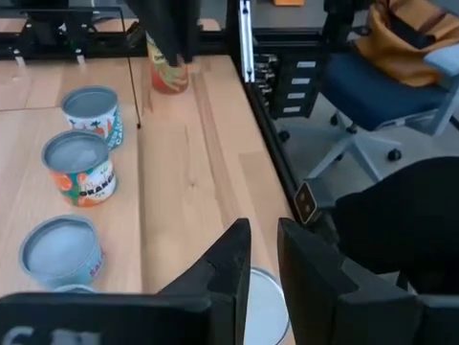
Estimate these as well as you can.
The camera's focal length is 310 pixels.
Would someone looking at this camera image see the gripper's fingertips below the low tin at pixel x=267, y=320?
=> no
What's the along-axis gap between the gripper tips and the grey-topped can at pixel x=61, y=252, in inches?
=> 5.5 in
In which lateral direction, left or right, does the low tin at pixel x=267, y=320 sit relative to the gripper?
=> right
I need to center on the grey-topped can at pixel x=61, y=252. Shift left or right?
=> left
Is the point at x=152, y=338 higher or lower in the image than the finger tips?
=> lower
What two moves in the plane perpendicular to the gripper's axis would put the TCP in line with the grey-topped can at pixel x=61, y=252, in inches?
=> left: 6.5 in; down: 4.1 in
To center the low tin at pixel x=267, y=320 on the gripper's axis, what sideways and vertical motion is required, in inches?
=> right: 0.6 in; down: 5.1 in
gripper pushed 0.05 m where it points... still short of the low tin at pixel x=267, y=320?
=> yes
